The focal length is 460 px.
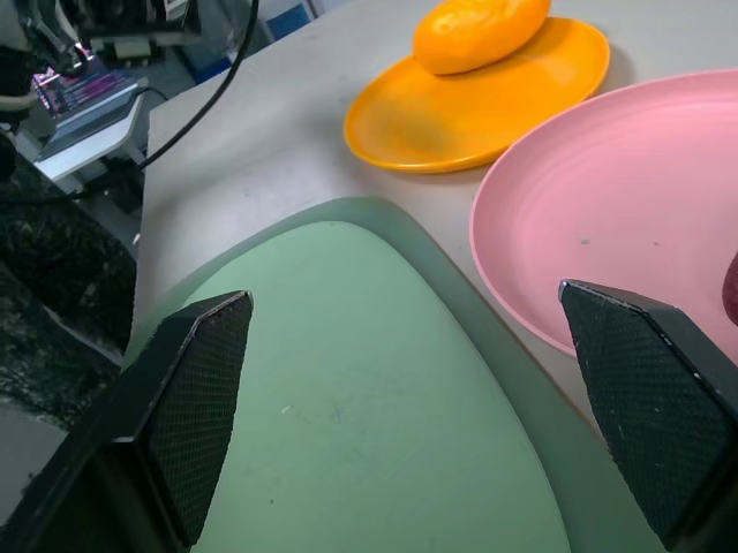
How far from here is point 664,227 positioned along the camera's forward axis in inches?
8.24

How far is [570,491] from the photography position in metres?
0.155

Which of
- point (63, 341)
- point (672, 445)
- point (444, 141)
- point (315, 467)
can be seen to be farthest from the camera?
point (63, 341)

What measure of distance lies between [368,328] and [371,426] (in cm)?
5.4

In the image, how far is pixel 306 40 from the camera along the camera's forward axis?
62.7cm

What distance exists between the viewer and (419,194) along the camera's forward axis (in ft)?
0.988

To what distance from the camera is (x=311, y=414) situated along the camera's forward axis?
218mm

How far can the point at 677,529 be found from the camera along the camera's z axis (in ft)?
0.214

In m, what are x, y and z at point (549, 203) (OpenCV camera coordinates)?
(0.100, -0.038, 0.245)

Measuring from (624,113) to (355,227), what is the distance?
0.169 meters

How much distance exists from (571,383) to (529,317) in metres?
0.030

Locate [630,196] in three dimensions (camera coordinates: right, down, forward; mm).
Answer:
(134, -39, 228)

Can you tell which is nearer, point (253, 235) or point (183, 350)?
point (183, 350)

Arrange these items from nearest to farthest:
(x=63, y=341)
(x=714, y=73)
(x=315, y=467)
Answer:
(x=315, y=467), (x=714, y=73), (x=63, y=341)

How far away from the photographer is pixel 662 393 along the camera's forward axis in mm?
68

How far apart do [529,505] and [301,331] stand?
0.470 feet

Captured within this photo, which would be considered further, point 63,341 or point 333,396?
point 63,341

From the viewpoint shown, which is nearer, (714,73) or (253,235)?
(714,73)

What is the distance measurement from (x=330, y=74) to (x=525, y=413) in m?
0.440

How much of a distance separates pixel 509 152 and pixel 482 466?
17.1 cm

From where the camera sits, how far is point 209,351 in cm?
7.7

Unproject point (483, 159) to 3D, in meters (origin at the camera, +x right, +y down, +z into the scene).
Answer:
(0.074, -0.071, 0.281)

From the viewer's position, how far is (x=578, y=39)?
32.7 centimetres
